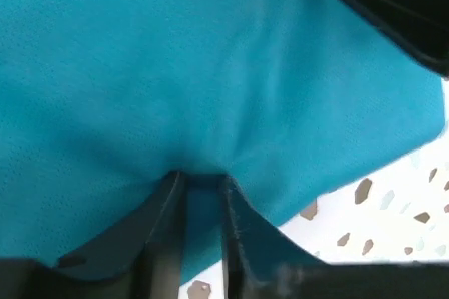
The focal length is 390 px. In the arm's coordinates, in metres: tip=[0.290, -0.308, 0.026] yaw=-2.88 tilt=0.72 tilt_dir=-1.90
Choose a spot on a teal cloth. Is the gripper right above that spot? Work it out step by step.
Teal cloth: at (103, 35)
Where the gripper would land: (201, 181)
Gap right in the image ≈ -0.033 m
Gap up in the image ≈ 0.055 m
Image right, in the arm's axes = (cos(yaw), sin(yaw)) = (cos(-2.88), sin(-2.88)) = (-0.966, -0.259)
Image up, in the arm's axes = (-sin(yaw), cos(yaw)) = (0.259, -0.966)
Move = gap right × image right + gap up × image up = -0.033 × (-0.966, -0.259) + 0.055 × (0.259, -0.966) = (0.046, -0.045) m
New position = tip + move = (0.290, -0.308) + (0.046, -0.045) = (0.336, -0.353) m
Length of the move = √(0.046² + (-0.045)²) = 0.064 m
Lined up (within 0.02 m)? 0.064 ≥ 0.02, so no
